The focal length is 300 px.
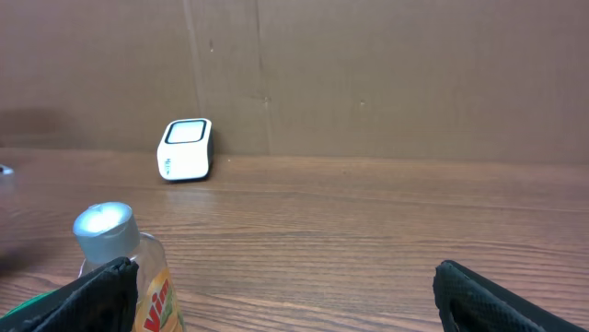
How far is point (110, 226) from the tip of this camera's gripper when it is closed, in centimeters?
12.6

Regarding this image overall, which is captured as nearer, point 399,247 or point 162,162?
point 399,247

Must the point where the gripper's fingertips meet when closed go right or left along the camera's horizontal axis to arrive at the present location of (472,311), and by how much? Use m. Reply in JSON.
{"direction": "right", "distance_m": 0.048}

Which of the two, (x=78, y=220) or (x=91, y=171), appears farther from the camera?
(x=91, y=171)

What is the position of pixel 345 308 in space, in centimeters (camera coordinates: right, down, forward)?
(5.4, 14.3, 29.7)

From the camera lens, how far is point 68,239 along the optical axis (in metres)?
0.415

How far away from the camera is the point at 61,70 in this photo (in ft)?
2.190

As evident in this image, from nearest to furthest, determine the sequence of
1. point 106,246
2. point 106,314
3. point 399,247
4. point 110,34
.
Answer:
point 106,314 < point 106,246 < point 399,247 < point 110,34

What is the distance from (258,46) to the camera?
22.45 inches

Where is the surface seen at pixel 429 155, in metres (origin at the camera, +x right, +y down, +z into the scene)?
(0.276, -0.019, 0.597)

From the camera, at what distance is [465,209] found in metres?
0.439

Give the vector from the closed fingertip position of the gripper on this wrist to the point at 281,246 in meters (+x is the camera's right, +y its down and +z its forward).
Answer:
(-0.014, 0.070, 0.289)

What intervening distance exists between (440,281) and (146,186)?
55.3 cm

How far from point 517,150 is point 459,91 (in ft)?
0.541

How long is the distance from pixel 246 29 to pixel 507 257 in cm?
54.2

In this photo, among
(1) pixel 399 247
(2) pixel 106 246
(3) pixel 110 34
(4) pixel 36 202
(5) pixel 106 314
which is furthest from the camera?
(3) pixel 110 34

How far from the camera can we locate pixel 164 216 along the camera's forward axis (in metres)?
0.457

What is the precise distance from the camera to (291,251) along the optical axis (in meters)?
0.376

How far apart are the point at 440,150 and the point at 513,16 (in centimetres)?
24.9

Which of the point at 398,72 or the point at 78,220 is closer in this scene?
the point at 78,220

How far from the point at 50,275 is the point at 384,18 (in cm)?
61.3

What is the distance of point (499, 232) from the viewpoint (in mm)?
388

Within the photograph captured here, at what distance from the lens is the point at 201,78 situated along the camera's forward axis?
616 mm

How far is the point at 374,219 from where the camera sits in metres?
0.427

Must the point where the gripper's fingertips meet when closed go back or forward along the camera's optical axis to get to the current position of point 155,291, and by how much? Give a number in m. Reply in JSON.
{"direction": "forward", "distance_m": 0.099}

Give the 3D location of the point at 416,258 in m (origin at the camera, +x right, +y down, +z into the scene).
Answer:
(0.148, 0.111, 0.353)

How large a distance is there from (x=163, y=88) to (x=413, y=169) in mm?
541
